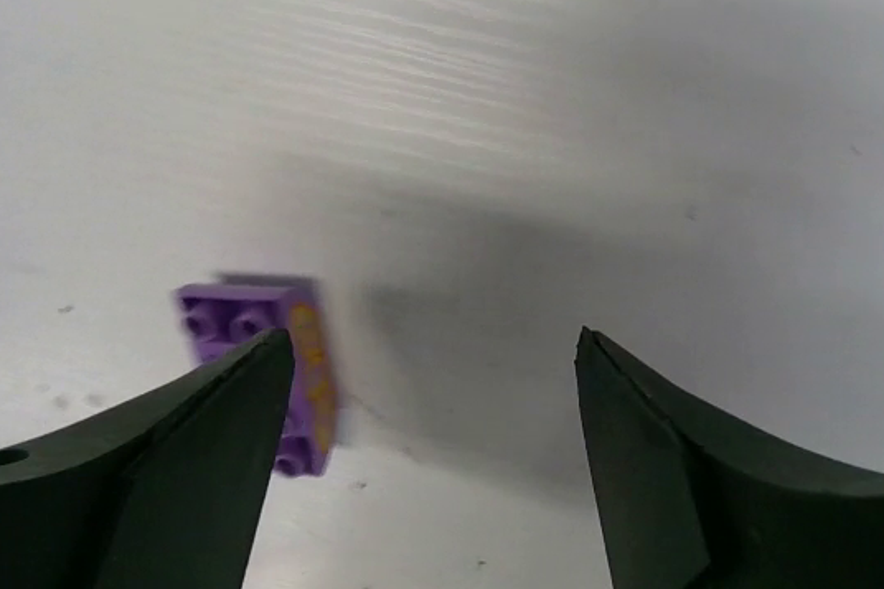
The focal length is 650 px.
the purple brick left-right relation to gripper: left
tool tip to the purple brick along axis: 18mm
